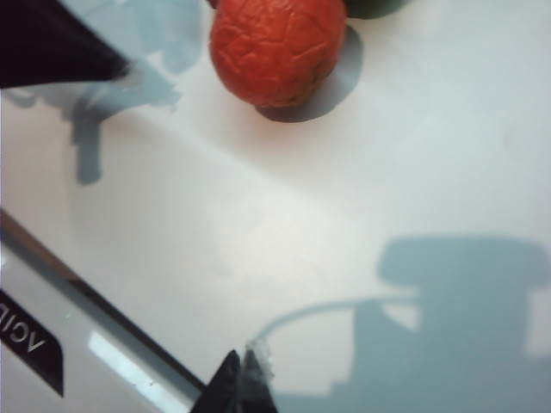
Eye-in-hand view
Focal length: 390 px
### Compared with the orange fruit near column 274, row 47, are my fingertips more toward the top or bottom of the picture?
Bottom

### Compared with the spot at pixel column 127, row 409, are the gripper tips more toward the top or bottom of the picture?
Top

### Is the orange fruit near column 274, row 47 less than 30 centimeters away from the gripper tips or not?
Yes

